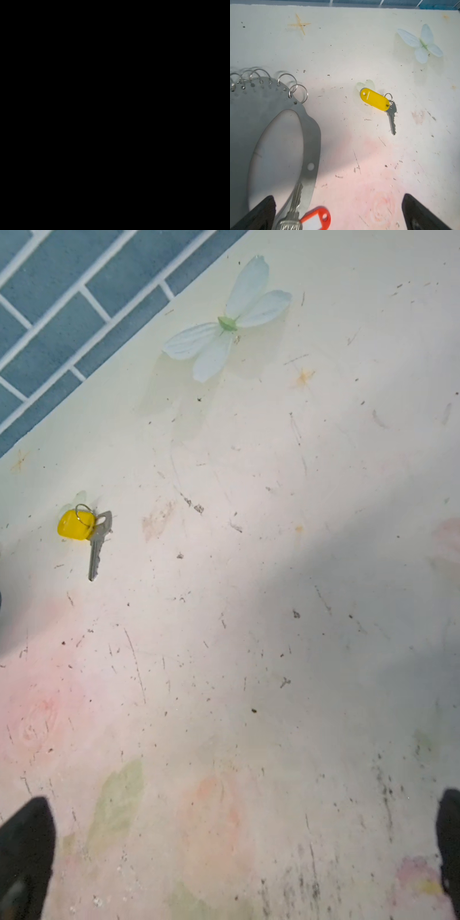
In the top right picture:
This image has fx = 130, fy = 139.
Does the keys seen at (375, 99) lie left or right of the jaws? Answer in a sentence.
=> I'd say right.
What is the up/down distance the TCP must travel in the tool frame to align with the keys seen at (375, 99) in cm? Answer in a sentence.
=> Jog 3.1 centimetres up.
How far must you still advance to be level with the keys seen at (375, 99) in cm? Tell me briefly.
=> Around 13.4 centimetres forward.
